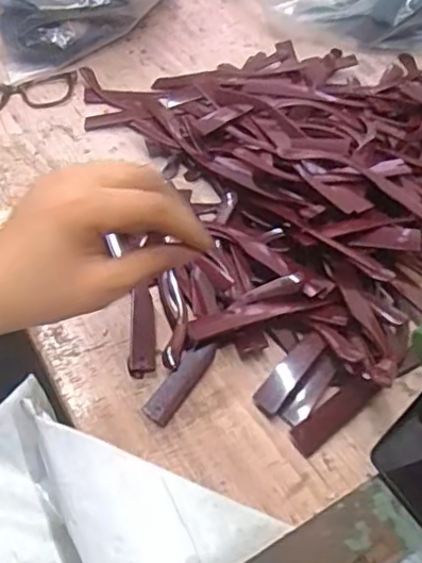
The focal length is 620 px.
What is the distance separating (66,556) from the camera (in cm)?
54.6

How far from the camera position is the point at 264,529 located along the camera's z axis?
0.424m

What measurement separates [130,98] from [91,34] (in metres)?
0.122

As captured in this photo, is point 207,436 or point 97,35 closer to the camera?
point 207,436

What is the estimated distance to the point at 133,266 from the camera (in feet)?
1.144

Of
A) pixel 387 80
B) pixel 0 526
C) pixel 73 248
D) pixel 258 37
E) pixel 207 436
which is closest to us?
pixel 73 248

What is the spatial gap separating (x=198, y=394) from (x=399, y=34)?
533 mm

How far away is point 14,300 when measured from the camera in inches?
13.29

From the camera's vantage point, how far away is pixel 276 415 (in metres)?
0.475

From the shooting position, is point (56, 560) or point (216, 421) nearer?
point (216, 421)

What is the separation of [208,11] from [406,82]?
31.4 centimetres

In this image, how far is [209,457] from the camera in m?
0.457

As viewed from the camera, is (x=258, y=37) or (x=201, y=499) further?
(x=258, y=37)

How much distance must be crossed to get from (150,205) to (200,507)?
204 mm

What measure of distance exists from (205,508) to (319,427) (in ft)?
0.328

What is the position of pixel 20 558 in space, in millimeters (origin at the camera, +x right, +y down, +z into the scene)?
(-156, 220, 517)

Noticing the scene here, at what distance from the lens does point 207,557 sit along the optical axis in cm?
41.0

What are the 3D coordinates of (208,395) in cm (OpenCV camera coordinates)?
(-0.5, 8.2, 48.3)

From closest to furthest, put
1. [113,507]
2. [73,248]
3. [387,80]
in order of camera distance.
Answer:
[73,248] < [113,507] < [387,80]

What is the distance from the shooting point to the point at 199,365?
494 millimetres

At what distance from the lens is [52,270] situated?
0.334 meters

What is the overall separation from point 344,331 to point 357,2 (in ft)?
1.575

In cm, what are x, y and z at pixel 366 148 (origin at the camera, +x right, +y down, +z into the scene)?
(14.7, -13.1, 61.6)
